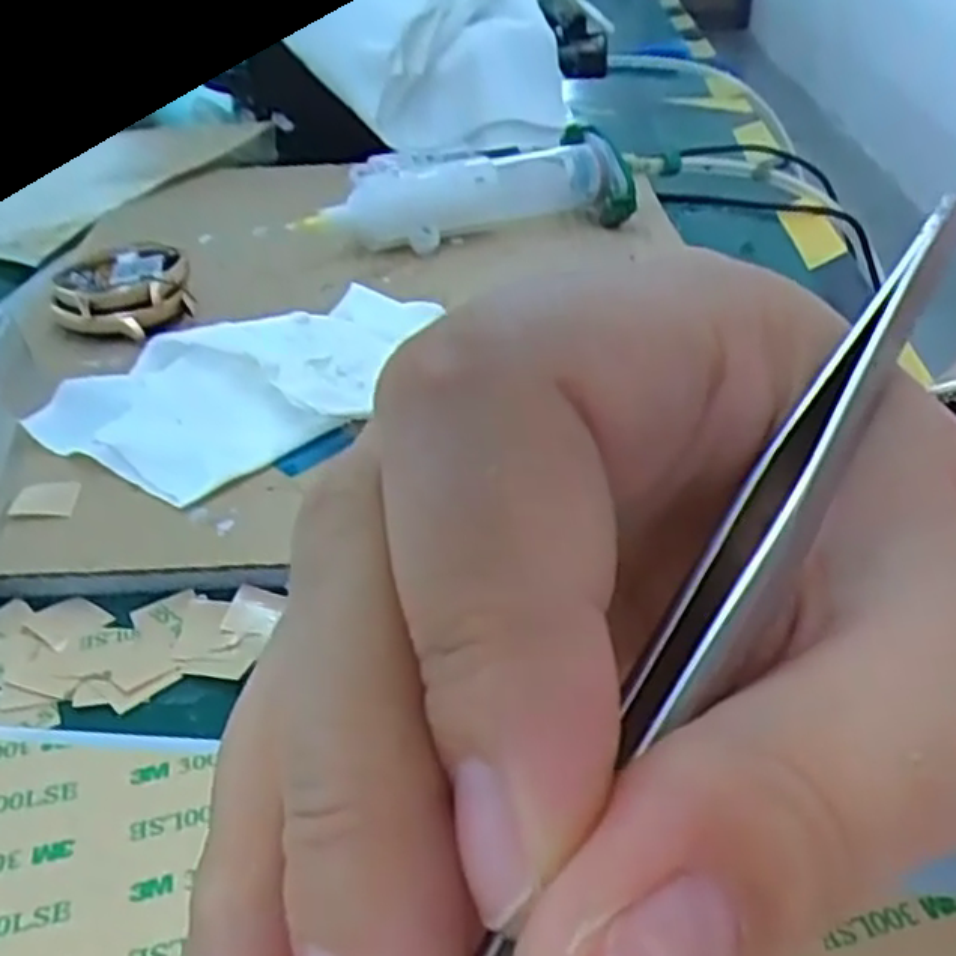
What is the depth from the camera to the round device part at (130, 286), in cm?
34.3
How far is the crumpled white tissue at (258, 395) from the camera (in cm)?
29.0
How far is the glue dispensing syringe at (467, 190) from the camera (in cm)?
40.7
